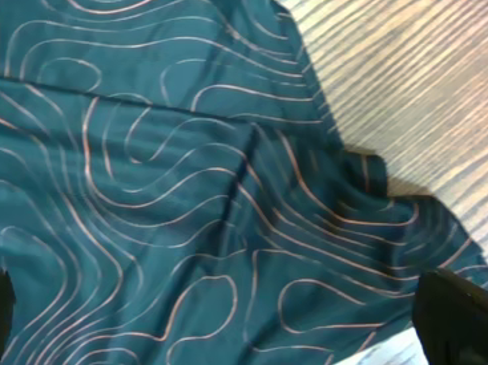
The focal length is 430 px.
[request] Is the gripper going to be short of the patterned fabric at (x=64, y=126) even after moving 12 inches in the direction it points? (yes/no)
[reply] no
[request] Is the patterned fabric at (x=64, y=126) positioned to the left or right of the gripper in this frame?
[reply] left
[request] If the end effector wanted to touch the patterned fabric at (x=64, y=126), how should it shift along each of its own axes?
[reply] 4.1 inches to the left, 2.0 inches down, 8.0 inches forward
